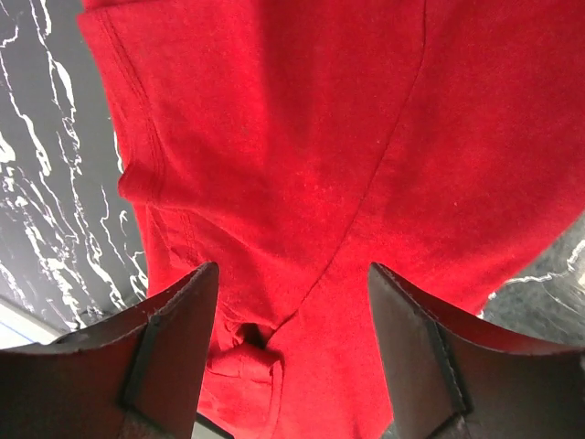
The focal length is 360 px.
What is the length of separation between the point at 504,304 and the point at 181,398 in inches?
6.18

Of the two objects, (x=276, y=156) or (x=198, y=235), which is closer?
(x=276, y=156)

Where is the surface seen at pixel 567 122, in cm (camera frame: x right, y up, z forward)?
(9.1, 3.4, 11.9)

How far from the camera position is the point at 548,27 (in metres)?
0.11

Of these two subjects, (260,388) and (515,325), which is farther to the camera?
(260,388)

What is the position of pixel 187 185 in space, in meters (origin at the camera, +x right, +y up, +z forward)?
(-0.061, 0.022, 0.203)

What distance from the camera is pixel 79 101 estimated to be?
0.769 ft

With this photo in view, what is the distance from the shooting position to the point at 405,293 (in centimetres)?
10.5

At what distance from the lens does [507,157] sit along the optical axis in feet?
0.43

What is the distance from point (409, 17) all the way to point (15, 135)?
31.5 cm

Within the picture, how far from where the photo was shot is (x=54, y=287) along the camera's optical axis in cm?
42.3

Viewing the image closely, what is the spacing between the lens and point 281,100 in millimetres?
158

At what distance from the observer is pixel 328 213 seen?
0.584 feet

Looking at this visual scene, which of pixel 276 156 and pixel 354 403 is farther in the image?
pixel 354 403

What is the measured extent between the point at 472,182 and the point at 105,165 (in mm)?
239

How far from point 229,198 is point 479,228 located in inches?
4.84

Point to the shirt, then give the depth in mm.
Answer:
(320, 137), 158 mm

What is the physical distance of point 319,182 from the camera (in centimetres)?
17.0
